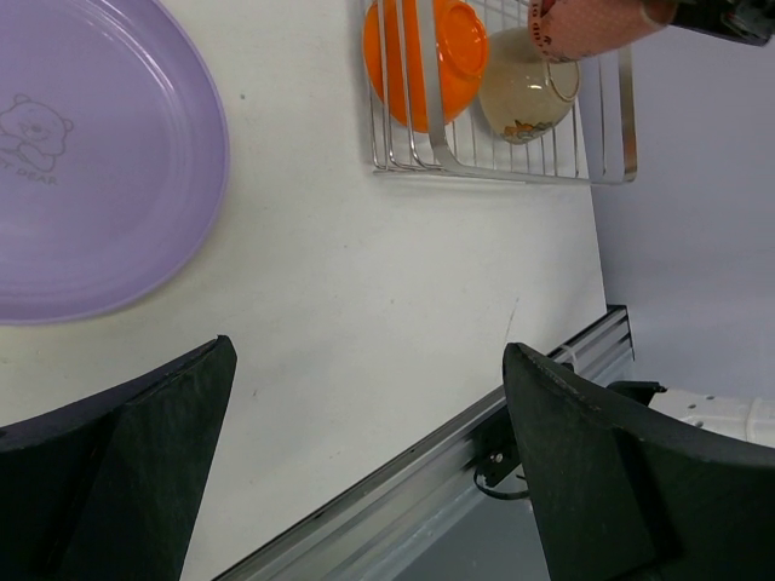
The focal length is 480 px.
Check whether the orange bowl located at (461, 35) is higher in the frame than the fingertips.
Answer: yes
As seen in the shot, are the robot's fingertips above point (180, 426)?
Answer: yes
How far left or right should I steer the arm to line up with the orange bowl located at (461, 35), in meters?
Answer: 0.061 m to the right
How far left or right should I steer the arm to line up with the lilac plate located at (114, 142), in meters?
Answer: 0.154 m to the left
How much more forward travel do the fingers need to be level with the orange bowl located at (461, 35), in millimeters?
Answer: 305 mm
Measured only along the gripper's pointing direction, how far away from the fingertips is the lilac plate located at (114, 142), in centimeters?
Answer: 15.8 cm
